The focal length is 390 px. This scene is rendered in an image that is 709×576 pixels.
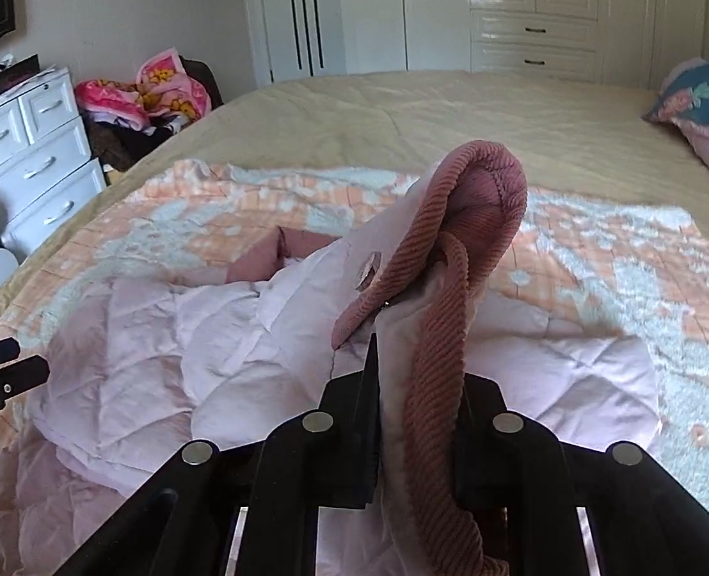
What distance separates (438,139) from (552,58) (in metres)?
1.86

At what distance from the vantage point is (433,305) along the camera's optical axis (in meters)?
0.10

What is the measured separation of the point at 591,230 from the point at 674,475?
34.2cm

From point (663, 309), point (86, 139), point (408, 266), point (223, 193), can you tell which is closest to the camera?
point (408, 266)

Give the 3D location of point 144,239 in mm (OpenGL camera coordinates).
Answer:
(-336, 67, -558)

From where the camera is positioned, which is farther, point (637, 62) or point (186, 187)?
point (637, 62)

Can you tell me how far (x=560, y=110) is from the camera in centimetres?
89.5

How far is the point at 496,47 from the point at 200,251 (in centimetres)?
225.9

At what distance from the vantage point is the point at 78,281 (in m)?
0.49

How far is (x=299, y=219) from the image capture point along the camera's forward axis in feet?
1.75

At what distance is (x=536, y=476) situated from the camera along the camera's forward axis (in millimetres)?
60

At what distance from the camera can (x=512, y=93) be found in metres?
1.04

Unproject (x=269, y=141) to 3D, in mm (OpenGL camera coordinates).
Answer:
(-204, 329, -846)

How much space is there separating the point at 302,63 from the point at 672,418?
3345mm

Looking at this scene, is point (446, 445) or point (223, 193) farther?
point (223, 193)

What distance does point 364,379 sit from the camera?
0.315 ft

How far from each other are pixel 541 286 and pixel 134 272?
1.717ft

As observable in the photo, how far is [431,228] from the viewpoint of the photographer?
114 millimetres

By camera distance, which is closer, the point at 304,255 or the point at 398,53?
the point at 304,255

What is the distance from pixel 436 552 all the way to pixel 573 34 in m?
2.61

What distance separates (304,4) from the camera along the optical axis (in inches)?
98.21

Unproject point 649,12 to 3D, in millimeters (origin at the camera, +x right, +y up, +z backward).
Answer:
(1747, 1666, -1429)

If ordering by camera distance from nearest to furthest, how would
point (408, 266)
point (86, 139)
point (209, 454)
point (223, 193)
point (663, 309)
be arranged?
point (209, 454)
point (408, 266)
point (663, 309)
point (223, 193)
point (86, 139)
